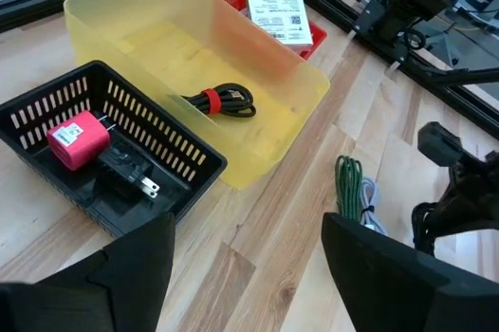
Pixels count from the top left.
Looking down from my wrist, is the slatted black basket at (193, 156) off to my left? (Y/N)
Y
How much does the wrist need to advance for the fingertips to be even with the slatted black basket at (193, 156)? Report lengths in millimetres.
About 176 millimetres
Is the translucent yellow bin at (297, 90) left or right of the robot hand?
Right
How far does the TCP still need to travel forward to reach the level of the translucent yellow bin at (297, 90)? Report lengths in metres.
About 0.323 metres
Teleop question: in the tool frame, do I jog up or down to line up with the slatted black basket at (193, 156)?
Down
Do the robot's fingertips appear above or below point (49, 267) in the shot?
Above
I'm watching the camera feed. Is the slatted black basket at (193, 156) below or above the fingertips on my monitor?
Above
